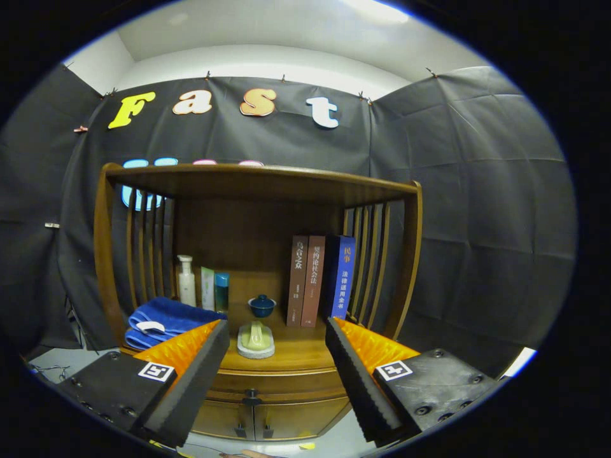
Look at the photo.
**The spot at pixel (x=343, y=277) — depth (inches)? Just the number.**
19

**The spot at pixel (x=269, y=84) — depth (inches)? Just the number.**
45

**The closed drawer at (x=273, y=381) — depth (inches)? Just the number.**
10

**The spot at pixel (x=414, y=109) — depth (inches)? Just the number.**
38

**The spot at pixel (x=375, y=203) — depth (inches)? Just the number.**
20

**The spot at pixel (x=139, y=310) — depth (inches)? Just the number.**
11

